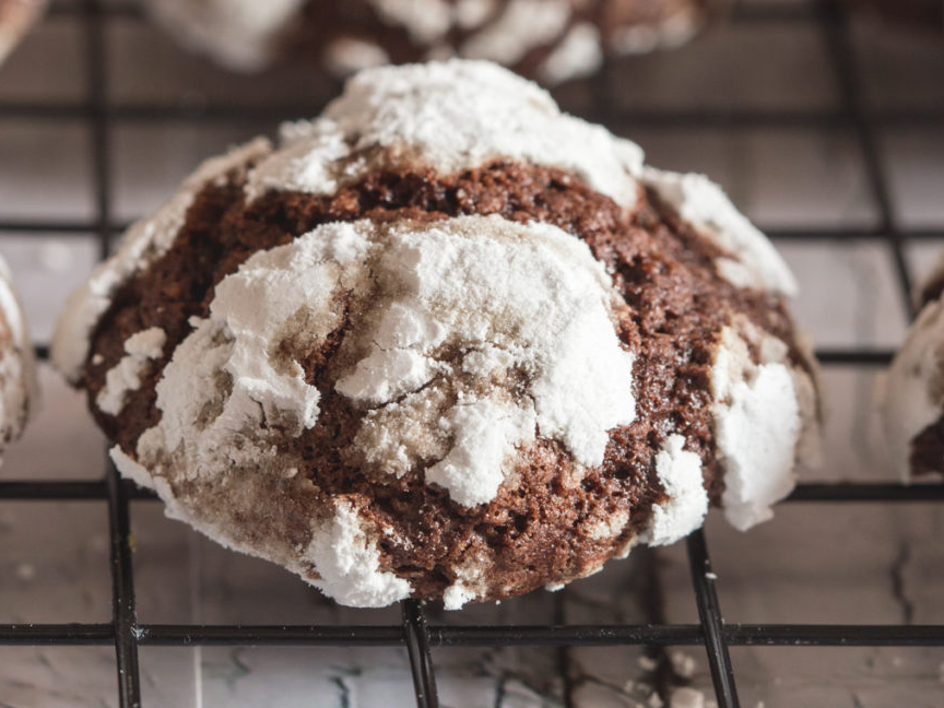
Prompt: In this photo, does the cracked chocolate dough located at [444, 345] lie less than 300 millimetres from the point the shot was taken from?
[a] No
[b] Yes
Response: b

Prompt: Compute the norm of the vector from the cracked chocolate dough located at [444, 345] to point [236, 21].
[a] 83 millimetres
[b] 51 millimetres
Response: b

Prompt: Checking: how far is point [236, 21] from my camera right now?
[a] 44 millimetres
[b] 189 millimetres
[c] 21 millimetres
[d] 91 millimetres
Response: b

